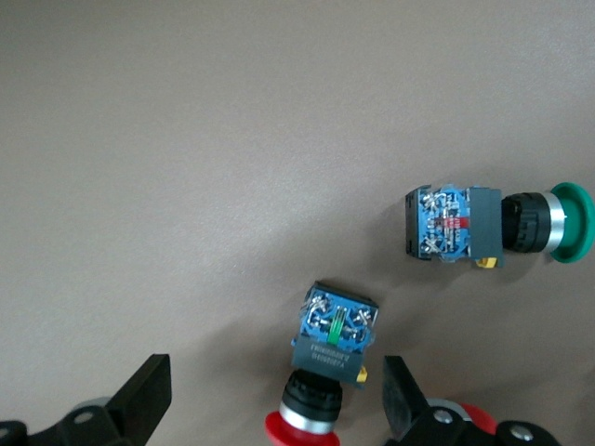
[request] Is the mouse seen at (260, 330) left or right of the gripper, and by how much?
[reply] I can't find the mouse in this picture.
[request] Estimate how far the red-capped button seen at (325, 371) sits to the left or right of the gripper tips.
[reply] Around 2.2cm right.
